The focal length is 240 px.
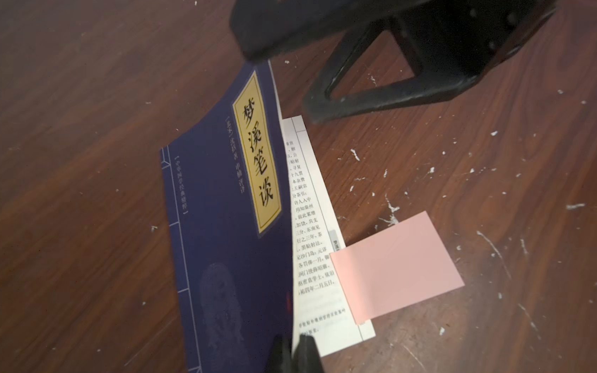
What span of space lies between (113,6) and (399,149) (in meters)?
0.34

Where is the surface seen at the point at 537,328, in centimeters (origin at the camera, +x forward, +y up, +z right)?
(17.4, -9.9, 17.9)

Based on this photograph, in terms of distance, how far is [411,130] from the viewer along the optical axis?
0.23 metres

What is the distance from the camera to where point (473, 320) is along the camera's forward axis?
17.4cm

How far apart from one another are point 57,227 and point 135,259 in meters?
0.07

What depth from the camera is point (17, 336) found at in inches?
6.23

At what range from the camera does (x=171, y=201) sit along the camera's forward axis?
194 millimetres

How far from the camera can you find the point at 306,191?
20.2cm

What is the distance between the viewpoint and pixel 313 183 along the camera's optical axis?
20.5 centimetres

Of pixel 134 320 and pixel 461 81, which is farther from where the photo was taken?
pixel 134 320

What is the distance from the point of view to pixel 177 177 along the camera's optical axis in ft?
0.65

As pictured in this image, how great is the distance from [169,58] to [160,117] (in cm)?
6.7

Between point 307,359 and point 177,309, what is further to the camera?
point 177,309

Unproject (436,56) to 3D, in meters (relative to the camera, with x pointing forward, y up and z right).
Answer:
(0.119, 0.059, 0.067)

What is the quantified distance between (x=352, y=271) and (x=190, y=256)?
0.12 meters

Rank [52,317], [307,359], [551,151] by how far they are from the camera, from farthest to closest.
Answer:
[551,151] → [52,317] → [307,359]

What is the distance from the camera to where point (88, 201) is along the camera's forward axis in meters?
0.19

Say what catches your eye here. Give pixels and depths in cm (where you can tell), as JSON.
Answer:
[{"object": "pink sticky note", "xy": [393, 265], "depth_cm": 18.5}, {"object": "dark blue book", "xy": [221, 203]}]
